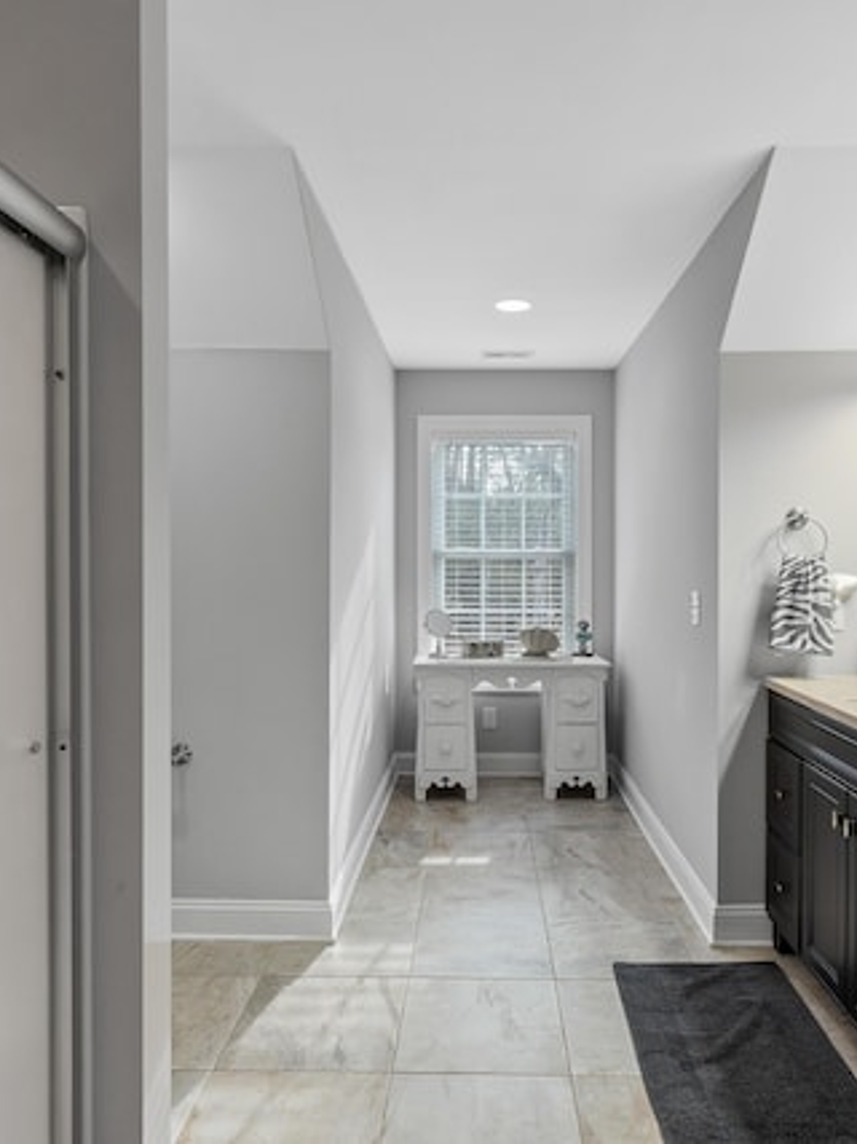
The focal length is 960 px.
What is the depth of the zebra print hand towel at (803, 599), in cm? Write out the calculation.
Opposite edges: (803, 555), (803, 655)
Real size ≈ 32.9 cm
Size in pixels = 655 - 555 = 100 px
Distance from the camera = focal length · real size / size in pixels = 960 · 32.9 / 100 = 315.8 cm
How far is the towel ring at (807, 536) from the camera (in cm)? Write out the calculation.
Opposite edges: (778, 538), (831, 539)
Real size ≈ 18.0 cm
Size in pixels = √((831 - 778)² + (539 - 538)²) = 53 px
Distance from the camera = focal length · real size / size in pixels = 960 · 18.0 / 53 = 326.0 cm
